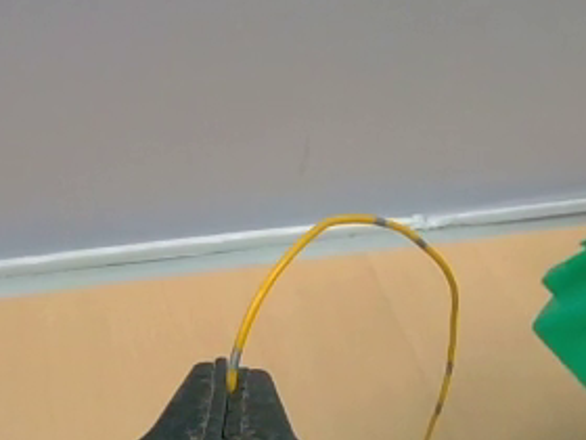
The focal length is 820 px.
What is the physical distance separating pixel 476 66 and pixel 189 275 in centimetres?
25.2

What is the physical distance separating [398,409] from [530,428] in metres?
0.088

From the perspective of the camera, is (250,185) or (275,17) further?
(250,185)

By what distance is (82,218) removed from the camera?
1.905ft

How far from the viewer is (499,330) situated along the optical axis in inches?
23.39

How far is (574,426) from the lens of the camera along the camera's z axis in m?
0.540

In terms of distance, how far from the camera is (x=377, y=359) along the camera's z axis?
0.559m

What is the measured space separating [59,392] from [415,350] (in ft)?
0.795

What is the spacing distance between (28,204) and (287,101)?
19.0 centimetres

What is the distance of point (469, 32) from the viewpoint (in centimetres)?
56.7

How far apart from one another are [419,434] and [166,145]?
25.4 cm

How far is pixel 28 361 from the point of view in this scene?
519 mm

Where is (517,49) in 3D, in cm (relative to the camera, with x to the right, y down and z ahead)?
(15.7, -11.8, 59.0)

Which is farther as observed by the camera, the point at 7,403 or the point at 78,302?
the point at 78,302

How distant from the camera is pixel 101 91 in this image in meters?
0.512

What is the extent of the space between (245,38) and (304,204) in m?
0.161

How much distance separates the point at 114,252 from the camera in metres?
0.601

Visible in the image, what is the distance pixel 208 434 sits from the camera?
10.4 cm

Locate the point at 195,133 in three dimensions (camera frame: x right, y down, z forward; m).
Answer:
(-0.066, -0.058, 0.558)

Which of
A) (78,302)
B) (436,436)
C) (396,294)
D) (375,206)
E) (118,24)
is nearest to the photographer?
(118,24)

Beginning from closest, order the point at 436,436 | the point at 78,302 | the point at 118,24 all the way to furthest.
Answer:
1. the point at 118,24
2. the point at 436,436
3. the point at 78,302

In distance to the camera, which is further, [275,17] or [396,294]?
[396,294]

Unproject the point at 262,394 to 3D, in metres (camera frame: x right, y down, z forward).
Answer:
(-0.005, 0.027, 0.124)
